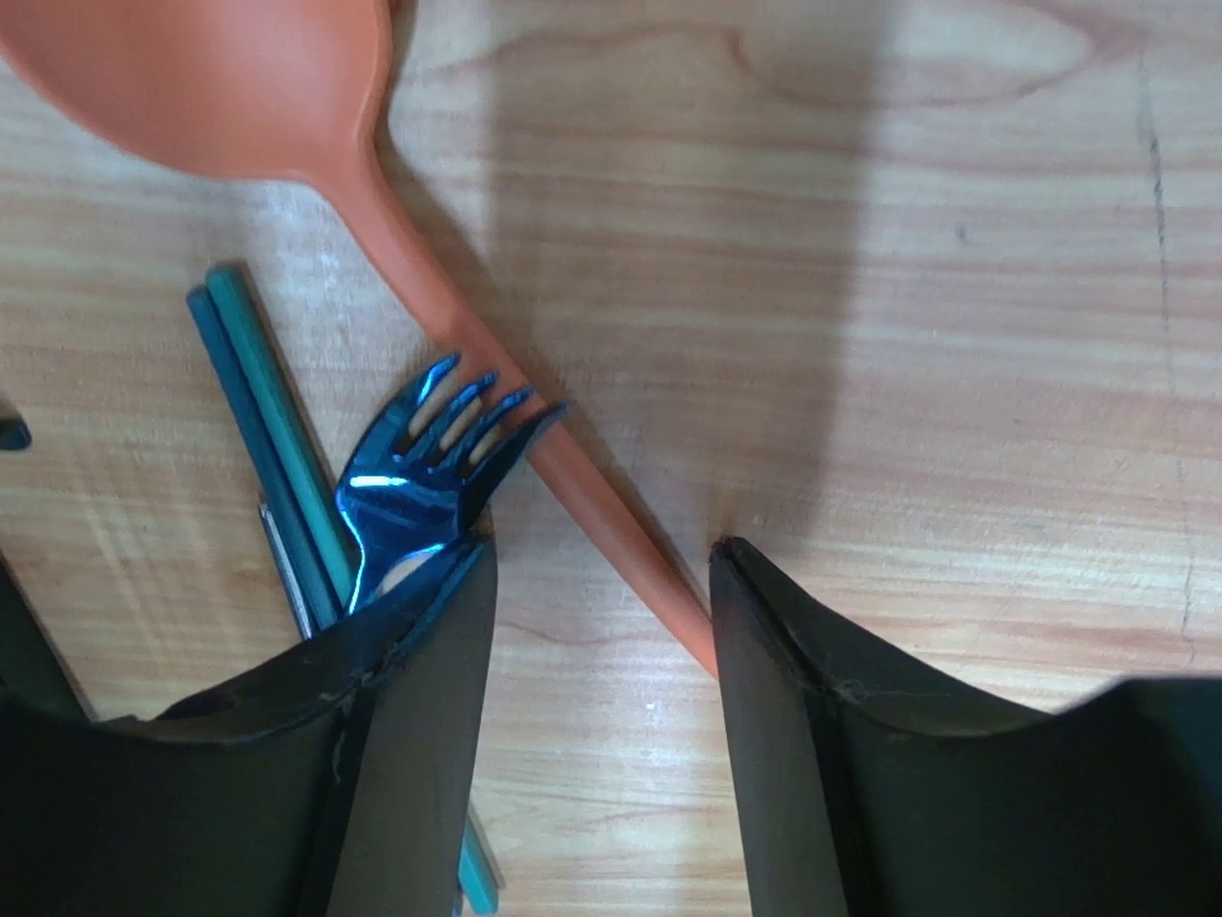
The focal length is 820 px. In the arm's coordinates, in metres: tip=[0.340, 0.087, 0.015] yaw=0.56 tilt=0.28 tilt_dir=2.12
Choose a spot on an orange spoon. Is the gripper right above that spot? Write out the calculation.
Orange spoon: pixel (209, 75)
Spot straight below the gripper: (598, 548)
Offset right in the image ~ -0.046 m
Offset up in the image ~ 0.082 m
Image right, in the arm's axes = (cos(yaw), sin(yaw)) = (cos(0.56), sin(0.56)) = (0.847, 0.531)
Image up, in the arm's axes = (-sin(yaw), cos(yaw)) = (-0.531, 0.847)
Move = offset right * image right + offset up * image up = -0.046 * (0.847, 0.531) + 0.082 * (-0.531, 0.847) = (-0.083, 0.045) m
New position = tip + move = (0.340, 0.087) + (-0.083, 0.045) = (0.257, 0.132) m
Length of the move = sqrt((-0.083)**2 + 0.045**2) = 0.094 m
Lined up (within 0.02 m)? 0.094 >= 0.02, so no
